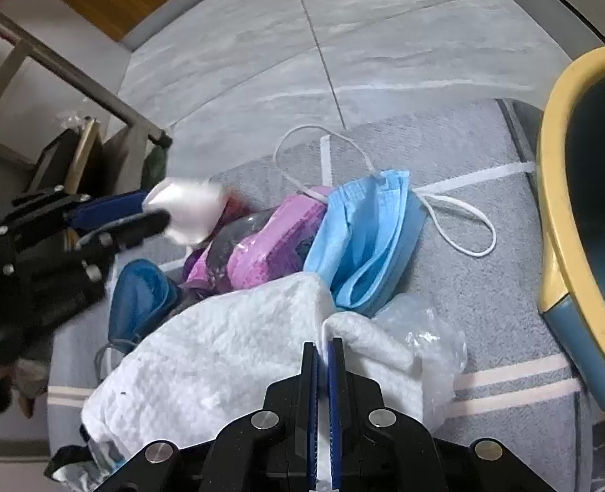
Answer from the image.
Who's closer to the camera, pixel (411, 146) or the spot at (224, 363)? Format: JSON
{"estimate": "spot at (224, 363)"}
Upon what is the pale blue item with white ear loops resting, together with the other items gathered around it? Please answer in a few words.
On a grey striped cloth or mat.
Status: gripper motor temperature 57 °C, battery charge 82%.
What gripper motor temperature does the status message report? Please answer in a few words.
57 °C
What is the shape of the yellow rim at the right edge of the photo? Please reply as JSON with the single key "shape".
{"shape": "curved"}
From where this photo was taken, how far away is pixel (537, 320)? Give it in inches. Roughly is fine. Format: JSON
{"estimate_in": 6}
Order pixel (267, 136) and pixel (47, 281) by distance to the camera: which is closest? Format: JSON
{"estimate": "pixel (47, 281)"}
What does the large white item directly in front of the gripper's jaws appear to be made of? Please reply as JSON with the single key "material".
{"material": "fabric"}
